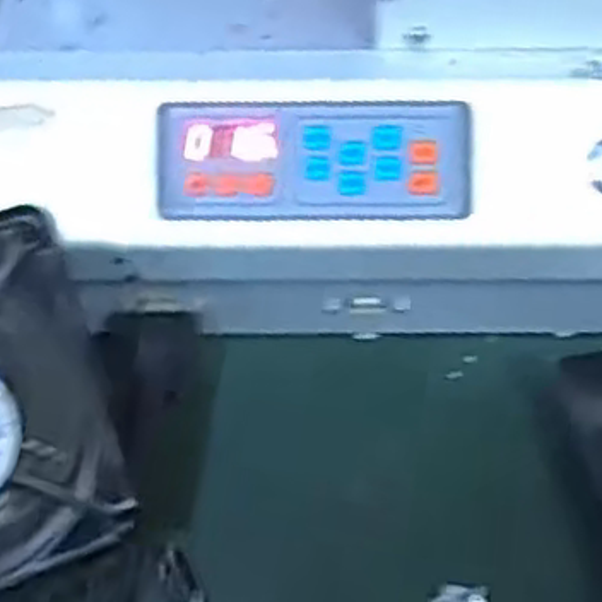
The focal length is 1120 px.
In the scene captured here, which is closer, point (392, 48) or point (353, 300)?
point (392, 48)

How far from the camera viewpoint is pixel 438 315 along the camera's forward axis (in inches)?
18.61

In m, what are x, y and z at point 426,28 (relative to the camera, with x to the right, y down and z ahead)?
(0.047, -0.102, 0.408)

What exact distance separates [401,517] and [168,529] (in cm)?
8.8

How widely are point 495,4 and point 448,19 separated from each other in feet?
0.059

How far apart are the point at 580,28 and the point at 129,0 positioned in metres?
0.177

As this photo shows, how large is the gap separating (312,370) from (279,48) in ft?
0.451

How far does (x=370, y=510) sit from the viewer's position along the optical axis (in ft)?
1.447

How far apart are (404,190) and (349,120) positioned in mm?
33

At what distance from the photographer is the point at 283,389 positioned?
1.540ft

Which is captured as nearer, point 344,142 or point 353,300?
point 344,142

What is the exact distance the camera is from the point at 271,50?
1.370 ft

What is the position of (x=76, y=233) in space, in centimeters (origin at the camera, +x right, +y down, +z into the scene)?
(-8.2, -2.5, 41.5)

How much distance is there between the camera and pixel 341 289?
0.466 metres

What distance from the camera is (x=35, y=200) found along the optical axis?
416 mm

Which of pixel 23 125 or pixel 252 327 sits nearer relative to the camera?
pixel 23 125

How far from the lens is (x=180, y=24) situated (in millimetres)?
427

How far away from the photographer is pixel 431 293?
464mm

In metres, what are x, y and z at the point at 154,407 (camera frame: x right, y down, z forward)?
(-0.056, 0.041, 0.443)

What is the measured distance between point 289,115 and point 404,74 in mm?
46

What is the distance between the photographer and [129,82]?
0.415 meters
